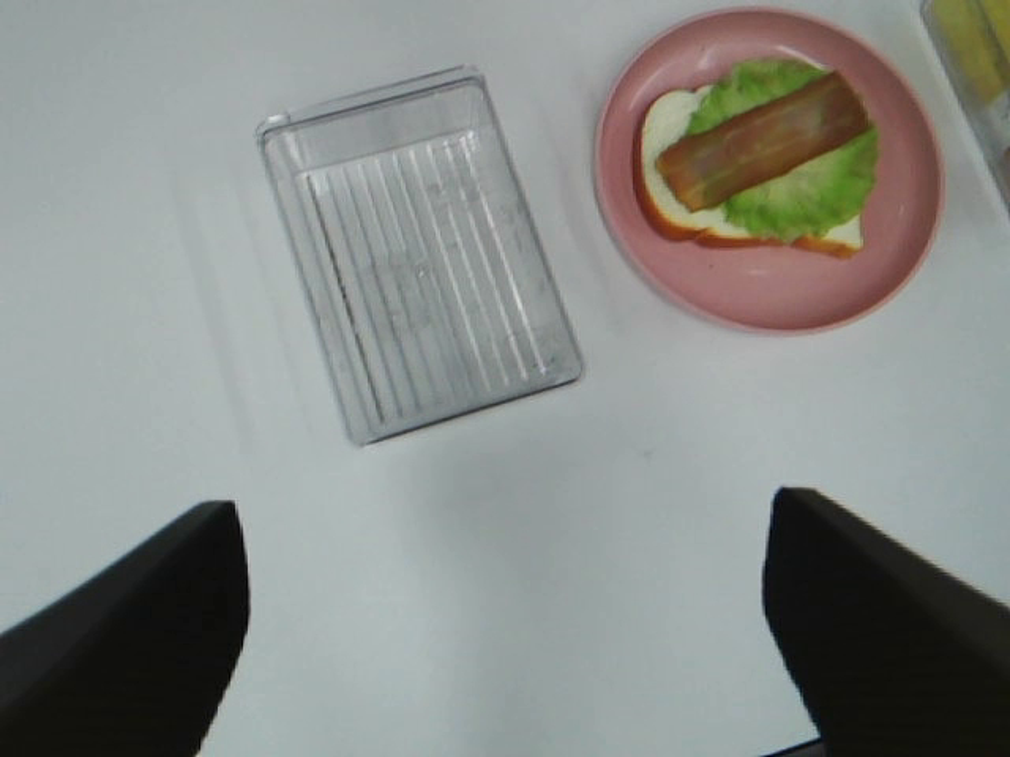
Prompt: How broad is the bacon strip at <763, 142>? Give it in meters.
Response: Looks like 0.041 m.

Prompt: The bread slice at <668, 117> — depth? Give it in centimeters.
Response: The camera is 47.4 cm from the bread slice at <668, 117>.

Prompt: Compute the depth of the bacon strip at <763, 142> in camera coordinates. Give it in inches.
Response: Around 18.1 in.

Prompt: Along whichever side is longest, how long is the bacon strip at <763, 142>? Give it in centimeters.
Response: I'd say 12.5 cm.

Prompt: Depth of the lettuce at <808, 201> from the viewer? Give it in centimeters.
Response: 46.2 cm, roughly.

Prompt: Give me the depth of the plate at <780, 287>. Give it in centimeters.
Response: About 47.6 cm.

